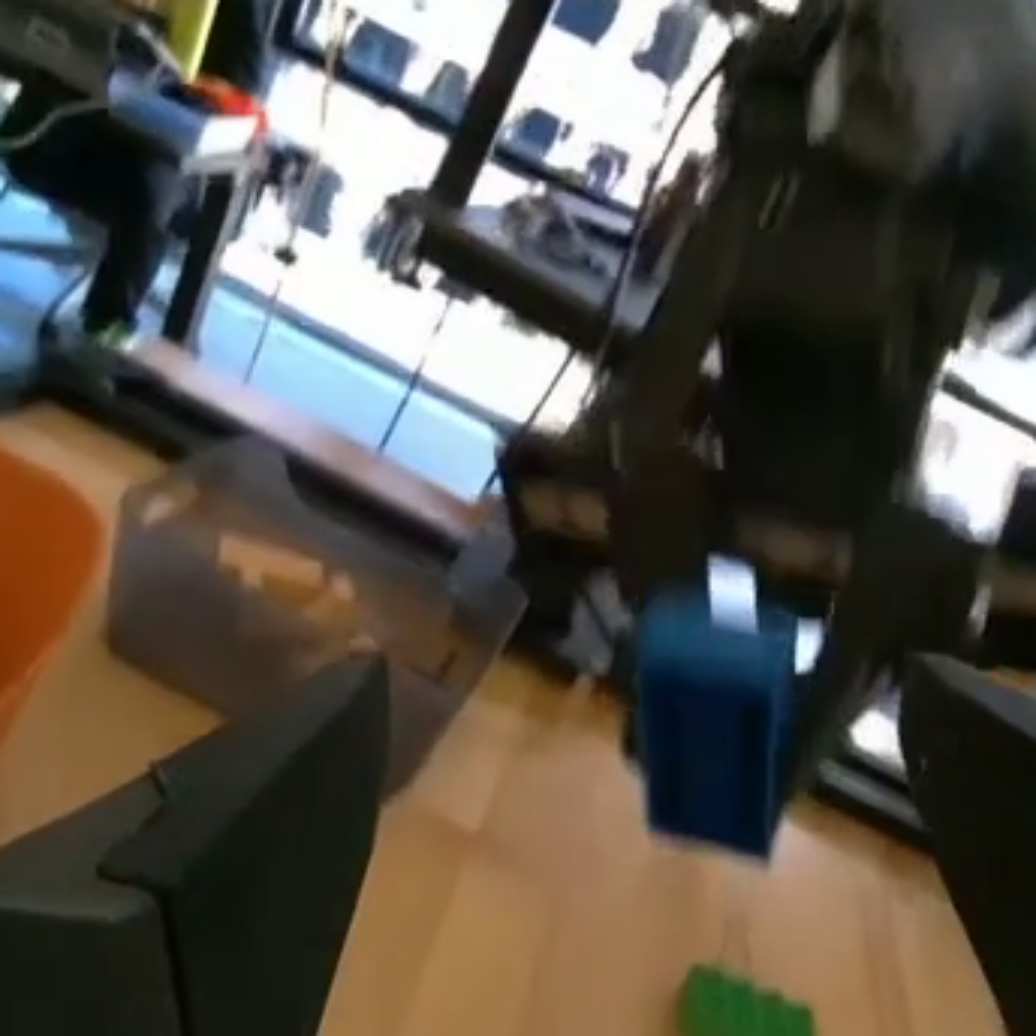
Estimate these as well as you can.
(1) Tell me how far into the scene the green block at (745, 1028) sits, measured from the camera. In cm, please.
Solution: 45.9
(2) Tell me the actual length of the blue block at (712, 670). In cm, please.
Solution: 5.3
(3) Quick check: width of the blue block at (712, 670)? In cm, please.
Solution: 3.5
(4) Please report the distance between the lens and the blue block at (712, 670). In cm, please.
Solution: 21.8
